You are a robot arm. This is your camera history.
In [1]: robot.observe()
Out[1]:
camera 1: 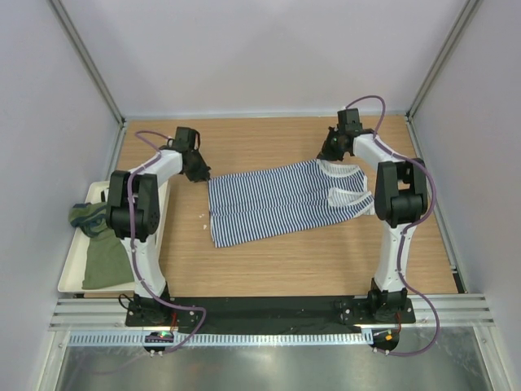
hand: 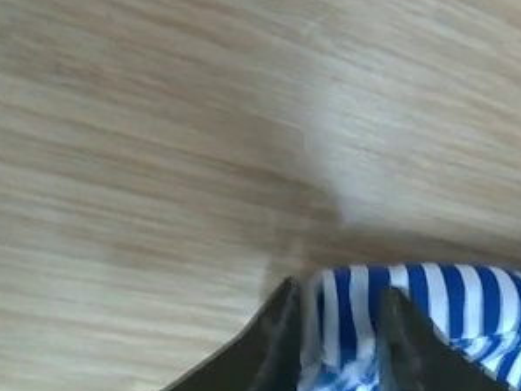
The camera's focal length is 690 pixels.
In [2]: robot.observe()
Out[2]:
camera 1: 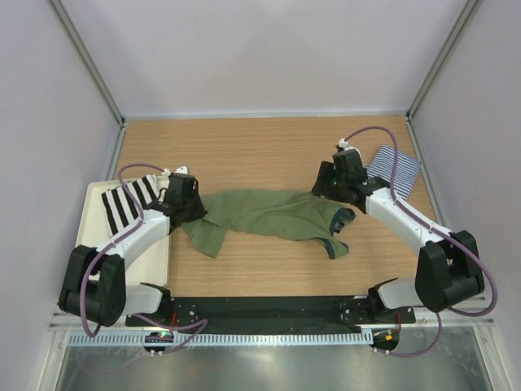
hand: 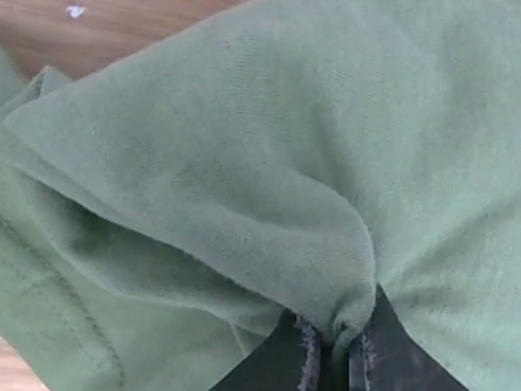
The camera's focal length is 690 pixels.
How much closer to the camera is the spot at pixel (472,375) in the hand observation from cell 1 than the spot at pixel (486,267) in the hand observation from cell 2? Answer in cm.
8.1
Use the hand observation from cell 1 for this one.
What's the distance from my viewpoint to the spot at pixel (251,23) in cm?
13.6
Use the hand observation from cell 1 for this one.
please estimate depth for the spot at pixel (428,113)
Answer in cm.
15.2
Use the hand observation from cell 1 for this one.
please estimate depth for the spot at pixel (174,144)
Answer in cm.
14.4
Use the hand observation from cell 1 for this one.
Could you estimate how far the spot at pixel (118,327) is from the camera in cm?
15.9
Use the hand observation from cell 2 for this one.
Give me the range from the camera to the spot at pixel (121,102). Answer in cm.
14.6
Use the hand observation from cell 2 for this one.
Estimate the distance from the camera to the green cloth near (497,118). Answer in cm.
16.2
